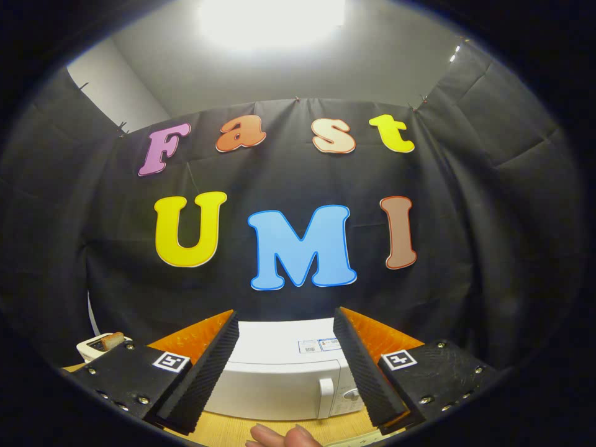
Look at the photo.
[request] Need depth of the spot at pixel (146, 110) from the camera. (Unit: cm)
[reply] 132.9
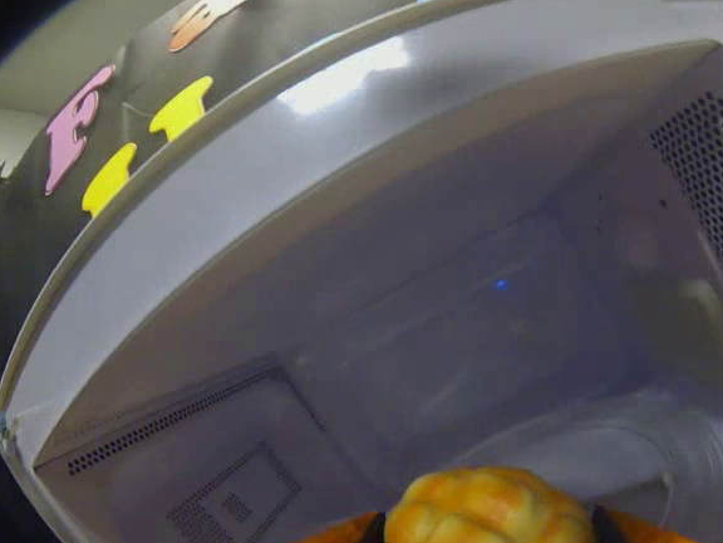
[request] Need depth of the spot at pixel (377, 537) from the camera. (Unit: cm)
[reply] 11.1
